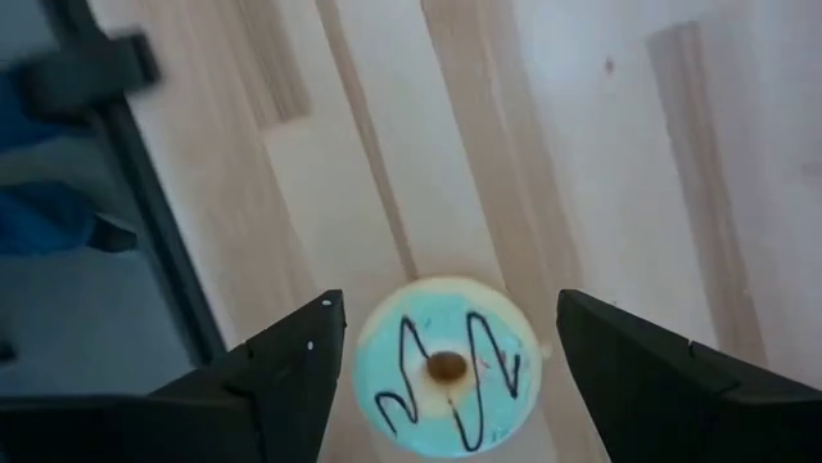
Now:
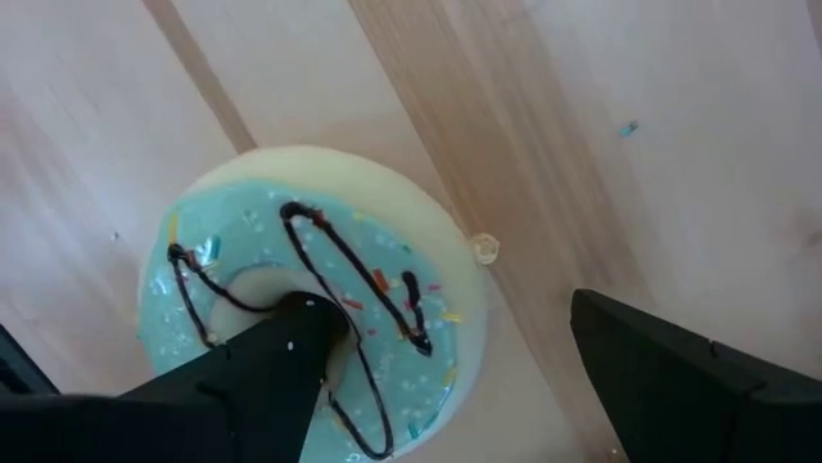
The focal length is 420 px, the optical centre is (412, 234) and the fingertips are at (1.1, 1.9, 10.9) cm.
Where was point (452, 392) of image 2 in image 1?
[520, 419]
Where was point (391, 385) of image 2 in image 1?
[490, 410]
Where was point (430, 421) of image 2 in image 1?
[506, 433]
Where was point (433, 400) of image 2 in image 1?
[510, 422]
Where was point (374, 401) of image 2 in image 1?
[479, 418]
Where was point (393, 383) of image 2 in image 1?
[492, 410]
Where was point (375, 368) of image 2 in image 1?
[484, 400]
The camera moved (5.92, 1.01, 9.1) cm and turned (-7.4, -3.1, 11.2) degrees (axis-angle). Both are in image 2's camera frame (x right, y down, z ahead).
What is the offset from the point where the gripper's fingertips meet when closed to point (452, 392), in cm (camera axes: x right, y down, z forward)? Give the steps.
Match in image 1: (520, 419)
Lens distortion: small
Without the rotation = (520, 419) rotated by (7.4, 3.1, -11.2) degrees = (567, 335)
Disparity in x = 567 - 452 = 115 px
Pixels from centre = 567 - 412 = 155 px
Depth = (focal length * move right - pixels from centre * move ahead) / disparity = (420 * 5.92 - 155 * 9.1) / 115 = (2486.4 - 1410.5) / 115 = 1075.9 / 115 = 9.4 cm
Right of the camera = (x - centre x) * depth / focal length = (452 - 412) * 9.4 / 420 = 0.9 cm
Down from the camera = (y - centre y) * depth / focal length = (392 - 234) * 9.4 / 420 = 3.5 cm
From the fingertips = (right, down, depth) - fingertips = (0.9, 3.5, 9.4) - (1.1, 1.9, 10.9) = (-0.2, 1.6, -1.5) cm
Between the fingers? maybe
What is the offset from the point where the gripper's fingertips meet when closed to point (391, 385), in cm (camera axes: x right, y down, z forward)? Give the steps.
Match in image 1: (490, 410)
Lens distortion: small
Without the rotation = (490, 410) rotated by (7.4, 3.1, -11.2) degrees = (537, 332)
Disparity in x = 537 - 391 = 146 px
Pixels from centre = 537 - 412 = 125 px
Depth = (focal length * move right - pixels from centre * move ahead) / disparity = (420 * 5.92 - 125 * 9.1) / 146 = (2486.4 - 1137.5) / 146 = 1348.9 / 146 = 9.2 cm
Right of the camera = (x - centre x) * depth / focal length = (391 - 412) * 9.2 / 420 = -0.5 cm
Down from the camera = (y - centre y) * depth / focal length = (385 - 234) * 9.2 / 420 = 3.3 cm
From the fingertips = (right, down, depth) - fingertips = (-0.5, 3.3, 9.2) - (1.1, 1.9, 10.9) = (-1.6, 1.4, -1.7) cm
Between the fingers? yes
